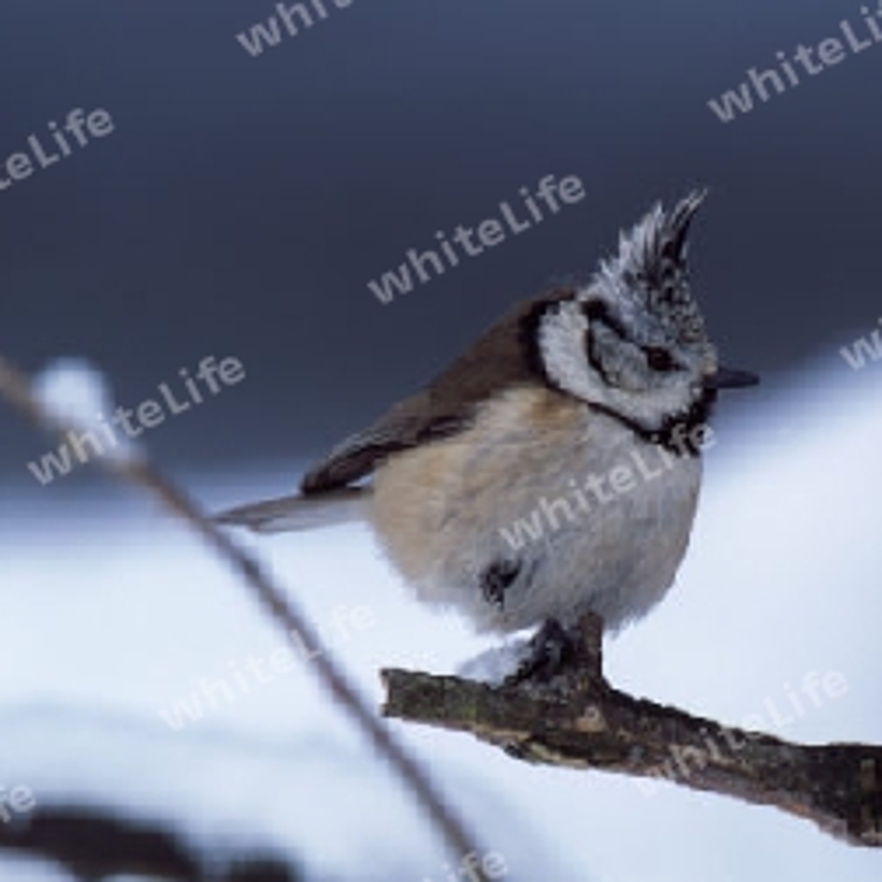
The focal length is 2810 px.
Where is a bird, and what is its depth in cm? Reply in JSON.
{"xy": [540, 449], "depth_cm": 53.7}
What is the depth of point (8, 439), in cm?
70.3
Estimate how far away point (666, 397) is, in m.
0.528
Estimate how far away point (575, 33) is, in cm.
72.3
